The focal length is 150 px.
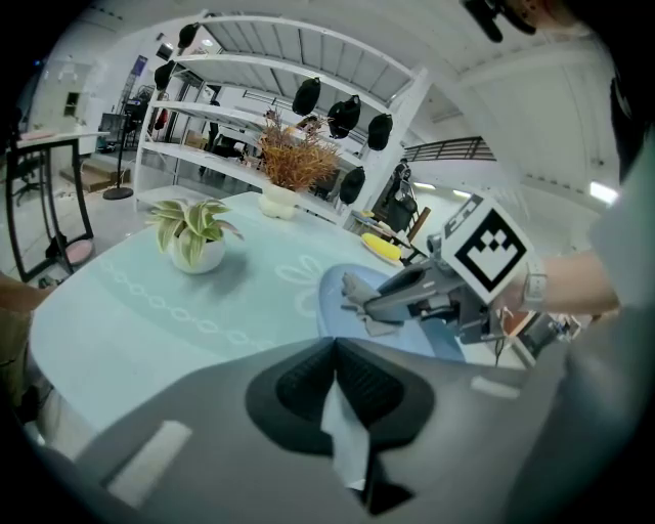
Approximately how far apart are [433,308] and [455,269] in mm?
60

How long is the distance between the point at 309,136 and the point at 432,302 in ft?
1.24

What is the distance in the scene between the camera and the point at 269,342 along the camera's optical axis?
126mm

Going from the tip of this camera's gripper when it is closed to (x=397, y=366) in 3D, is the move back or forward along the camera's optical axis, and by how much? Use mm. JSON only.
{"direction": "back", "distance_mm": 50}

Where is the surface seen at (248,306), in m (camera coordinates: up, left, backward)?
(-0.047, 0.086, -0.145)

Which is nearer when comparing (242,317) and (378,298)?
(242,317)

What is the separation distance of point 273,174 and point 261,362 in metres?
0.39

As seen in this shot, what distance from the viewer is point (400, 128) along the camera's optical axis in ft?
3.69

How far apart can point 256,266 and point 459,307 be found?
0.834 ft

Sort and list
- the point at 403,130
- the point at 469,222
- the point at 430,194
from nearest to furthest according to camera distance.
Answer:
the point at 469,222
the point at 403,130
the point at 430,194

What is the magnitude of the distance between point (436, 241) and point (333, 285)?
0.15 metres

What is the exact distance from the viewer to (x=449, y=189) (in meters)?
4.00

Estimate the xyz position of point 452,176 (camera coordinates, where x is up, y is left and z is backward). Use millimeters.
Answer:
(2582, -3690, -3619)

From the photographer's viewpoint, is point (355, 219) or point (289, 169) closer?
point (289, 169)

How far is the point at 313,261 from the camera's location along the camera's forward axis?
0.29 m

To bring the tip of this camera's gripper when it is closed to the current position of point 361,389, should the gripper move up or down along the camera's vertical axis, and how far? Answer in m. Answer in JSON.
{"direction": "down", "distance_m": 0.018}

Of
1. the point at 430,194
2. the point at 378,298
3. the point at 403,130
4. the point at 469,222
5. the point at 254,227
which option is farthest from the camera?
the point at 430,194

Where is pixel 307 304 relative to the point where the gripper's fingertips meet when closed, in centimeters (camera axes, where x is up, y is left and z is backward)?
(-0.1, 3.8, -8.0)

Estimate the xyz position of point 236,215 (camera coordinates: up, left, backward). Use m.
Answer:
(0.100, 0.205, -0.297)

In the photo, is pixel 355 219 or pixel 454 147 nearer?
pixel 355 219

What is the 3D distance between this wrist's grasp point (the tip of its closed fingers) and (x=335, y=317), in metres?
0.08

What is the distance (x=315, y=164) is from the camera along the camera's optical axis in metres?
0.32

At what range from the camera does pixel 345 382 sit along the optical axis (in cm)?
8.4

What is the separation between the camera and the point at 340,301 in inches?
8.41

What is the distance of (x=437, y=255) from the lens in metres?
0.16

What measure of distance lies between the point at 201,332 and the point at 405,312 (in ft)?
0.67

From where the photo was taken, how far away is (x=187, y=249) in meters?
0.10
